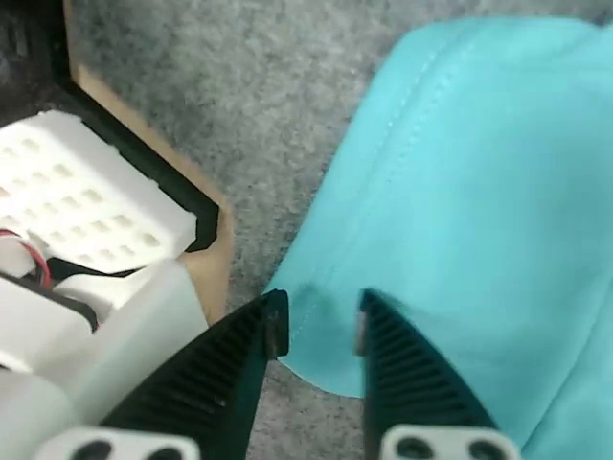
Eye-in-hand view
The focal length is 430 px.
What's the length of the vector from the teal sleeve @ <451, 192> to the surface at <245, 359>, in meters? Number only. 0.08
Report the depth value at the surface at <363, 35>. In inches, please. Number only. 5
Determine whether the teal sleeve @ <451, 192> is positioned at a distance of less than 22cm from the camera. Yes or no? yes
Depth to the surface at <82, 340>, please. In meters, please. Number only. 0.12
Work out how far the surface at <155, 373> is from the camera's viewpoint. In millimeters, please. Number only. 92
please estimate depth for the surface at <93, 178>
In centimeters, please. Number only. 14
